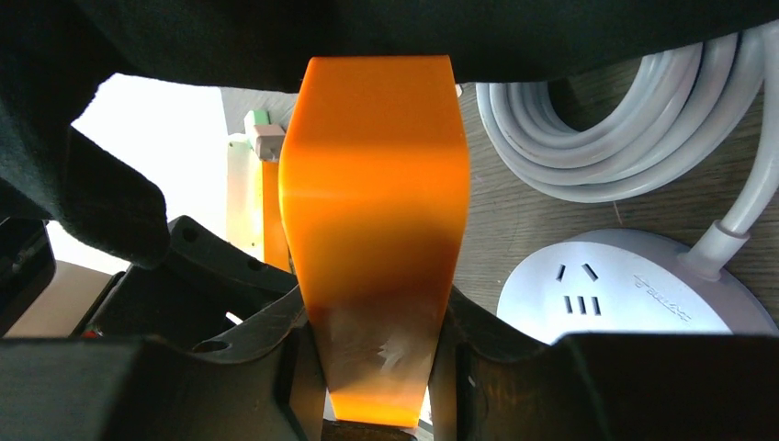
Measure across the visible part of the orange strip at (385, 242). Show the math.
Real size ≈ 3.1 cm
Opposite edges: (288, 242), (460, 242)
Size in the image = 460 − 288 = 172 px
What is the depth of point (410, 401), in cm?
12.7
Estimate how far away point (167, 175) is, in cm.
80.7
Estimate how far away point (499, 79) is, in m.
0.119
